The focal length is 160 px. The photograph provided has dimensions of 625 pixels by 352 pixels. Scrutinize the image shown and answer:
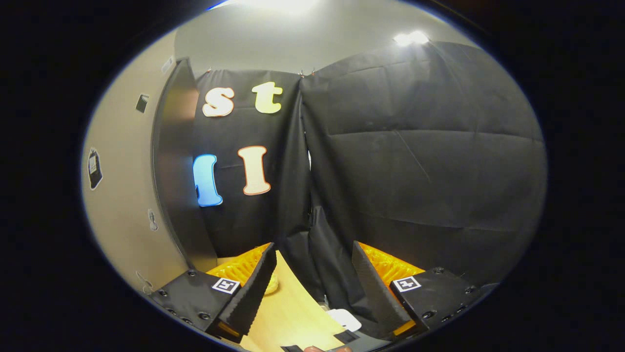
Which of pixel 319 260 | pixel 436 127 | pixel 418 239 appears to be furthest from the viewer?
pixel 319 260

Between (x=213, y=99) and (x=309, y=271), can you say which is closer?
(x=213, y=99)

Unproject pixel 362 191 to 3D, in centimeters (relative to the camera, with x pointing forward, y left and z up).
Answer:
(62.8, -21.2, -5.7)

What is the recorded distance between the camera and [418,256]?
0.423m

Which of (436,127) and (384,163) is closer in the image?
(436,127)

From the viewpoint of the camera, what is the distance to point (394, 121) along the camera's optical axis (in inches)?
19.13

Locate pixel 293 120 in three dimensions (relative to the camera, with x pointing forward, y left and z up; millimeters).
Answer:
(932, 120, 431)

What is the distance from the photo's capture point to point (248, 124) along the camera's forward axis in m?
0.816

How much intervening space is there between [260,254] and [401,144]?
559 mm

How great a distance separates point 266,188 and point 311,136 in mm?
442

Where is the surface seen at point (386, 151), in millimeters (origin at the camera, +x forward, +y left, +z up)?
(530, -280, 120)

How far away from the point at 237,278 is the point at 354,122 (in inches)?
27.57

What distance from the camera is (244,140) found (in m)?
0.813

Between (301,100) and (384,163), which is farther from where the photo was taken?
(301,100)

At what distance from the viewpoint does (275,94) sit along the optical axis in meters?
0.876

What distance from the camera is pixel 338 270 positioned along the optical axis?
0.743m

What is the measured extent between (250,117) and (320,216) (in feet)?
2.592

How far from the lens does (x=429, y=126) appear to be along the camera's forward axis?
38.5cm

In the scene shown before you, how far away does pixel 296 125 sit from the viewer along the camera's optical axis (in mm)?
929

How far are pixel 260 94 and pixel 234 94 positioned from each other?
0.173 meters

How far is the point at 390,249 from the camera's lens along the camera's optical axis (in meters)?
0.524

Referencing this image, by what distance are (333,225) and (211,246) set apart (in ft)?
2.070

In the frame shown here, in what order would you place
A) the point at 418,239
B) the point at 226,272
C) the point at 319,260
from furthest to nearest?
the point at 319,260 > the point at 418,239 > the point at 226,272
